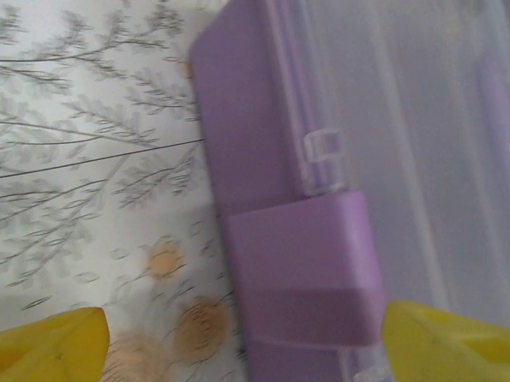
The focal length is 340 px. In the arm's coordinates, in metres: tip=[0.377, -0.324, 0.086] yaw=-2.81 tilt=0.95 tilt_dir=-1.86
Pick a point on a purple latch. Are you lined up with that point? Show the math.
Purple latch: pixel (300, 266)
Where the gripper would land, going straight down: (148, 311)
Offset right in the image ≈ 0.025 m
Offset up in the image ≈ 0.016 m
Image right, in the arm's axes = (cos(yaw), sin(yaw)) = (cos(-2.81), sin(-2.81)) = (-0.946, -0.326)
Image up, in the arm's axes = (-sin(yaw), cos(yaw)) = (0.326, -0.946)
Move = offset right × image right + offset up × image up = 0.025 × (-0.946, -0.326) + 0.016 × (0.326, -0.946) = (-0.018, -0.023) m
New position = tip + move = (0.377, -0.324) + (-0.018, -0.023) = (0.359, -0.347) m
Length of the move = √((-0.018)² + (-0.023)²) = 0.029 m
Lined up (within 0.02 m)? 0.029 ≥ 0.02, so no
